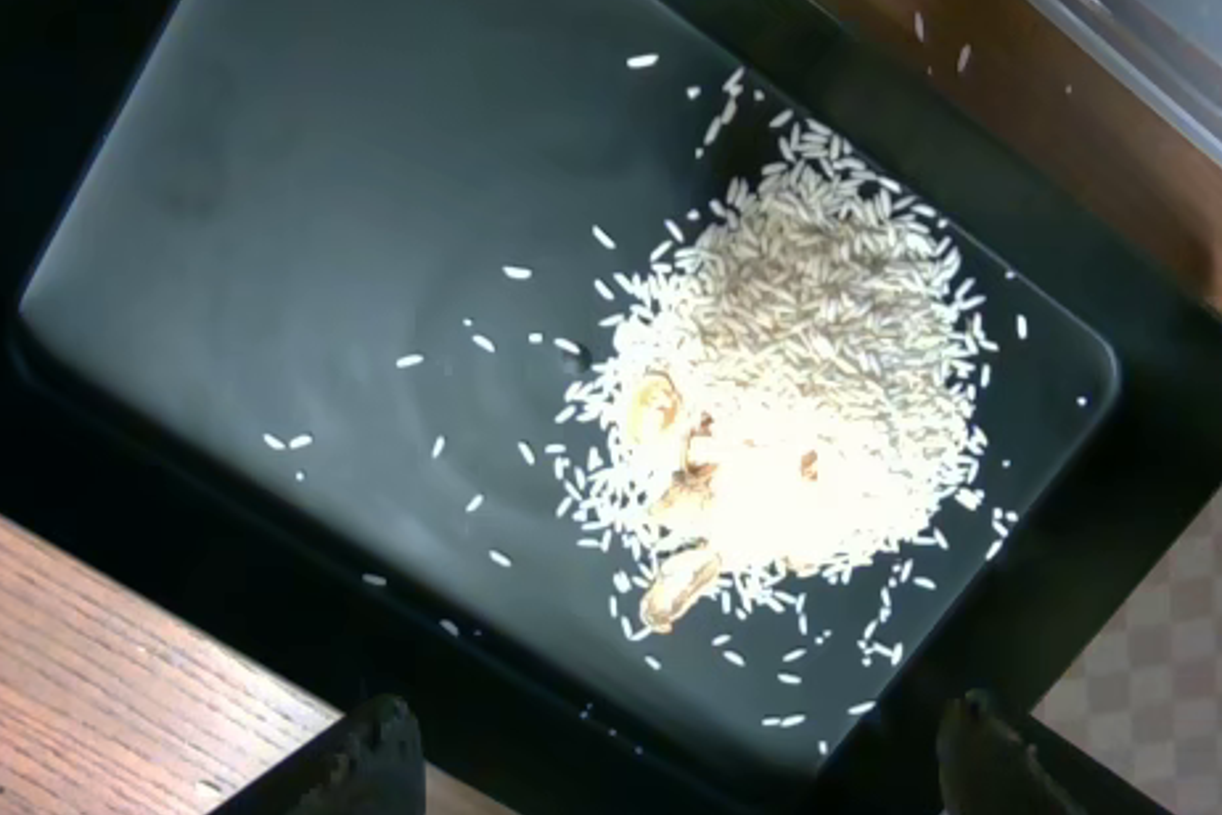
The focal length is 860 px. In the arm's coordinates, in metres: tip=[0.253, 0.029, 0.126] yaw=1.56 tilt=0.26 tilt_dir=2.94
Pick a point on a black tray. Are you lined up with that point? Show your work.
Black tray: pixel (91, 406)
Spot straight below the gripper: (647, 466)
Offset right in the picture ≈ -0.143 m
Offset up in the picture ≈ 0.015 m
Picture right, in the arm's axes = (cos(yaw), sin(yaw)) = (cos(1.56), sin(1.56)) = (0.011, 1.000)
Picture up, in the arm's axes = (-sin(yaw), cos(yaw)) = (-1.000, 0.011)
Move = offset right · picture right + offset up · picture up = -0.143 · (0.011, 1.000) + 0.015 · (-1.000, 0.011) = (-0.017, -0.143) m
Target = tip + move = (0.253, 0.029) + (-0.017, -0.143) = (0.236, -0.114) m
Length of the move = √((-0.017)² + (-0.143)²) = 0.144 m
Lined up (within 0.02 m)? 0.144 ≥ 0.02, so no
